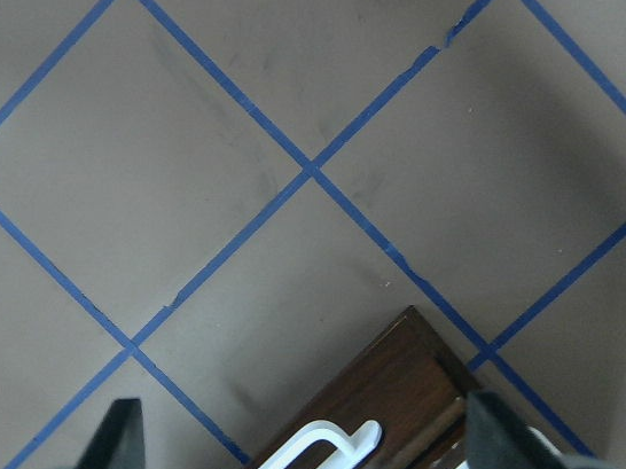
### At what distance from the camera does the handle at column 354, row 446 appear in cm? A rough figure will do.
It's roughly 34 cm from the lens.

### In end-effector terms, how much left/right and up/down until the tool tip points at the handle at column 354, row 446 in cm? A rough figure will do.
Adjust 5 cm right and 11 cm down.

